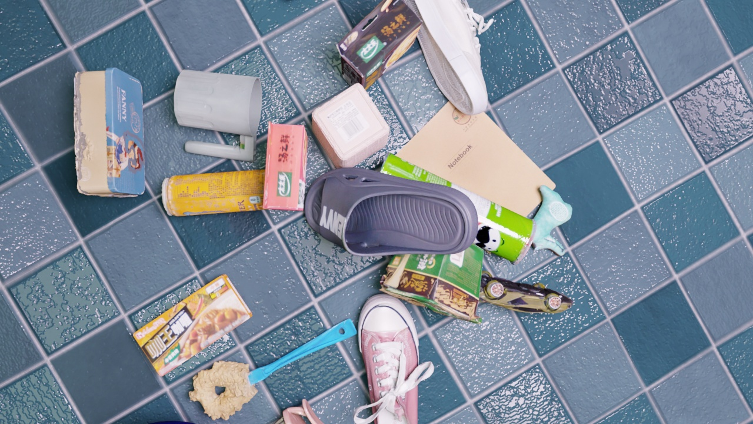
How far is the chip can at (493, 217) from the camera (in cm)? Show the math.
Edge pixels: (381, 171), (531, 242)
Real size across the line of sight ≈ 23.8 cm
Size in the image = √((531 - 381)² + (242 - 171)²) = 166 px
Focal length ≈ 540 px
Depth = focal length · real size / size in the image = 540 · 23.8 / 166 = 77.4 cm
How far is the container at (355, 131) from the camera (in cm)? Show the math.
Edge pixels: (331, 98), (369, 157)
Real size across the line of sight ≈ 9.7 cm
Size in the image = √((369 - 331)² + (157 - 98)²) = 70 px
Depth = focal length · real size / size in the image = 540 · 9.7 / 70 = 74.8 cm
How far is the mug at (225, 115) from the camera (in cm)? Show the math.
Edge pixels: (217, 72), (217, 157)
Real size across the line of sight ≈ 12.0 cm
Size in the image = 157 - 72 = 85 px
Depth = focal length · real size / size in the image = 540 · 12.0 / 85 = 76.2 cm
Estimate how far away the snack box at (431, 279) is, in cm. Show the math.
Edge pixels: (380, 282), (480, 282)
Real size across the line of sight ≈ 14.0 cm
Size in the image = 480 - 380 = 100 px
Depth = focal length · real size / size in the image = 540 · 14.0 / 100 = 75.6 cm
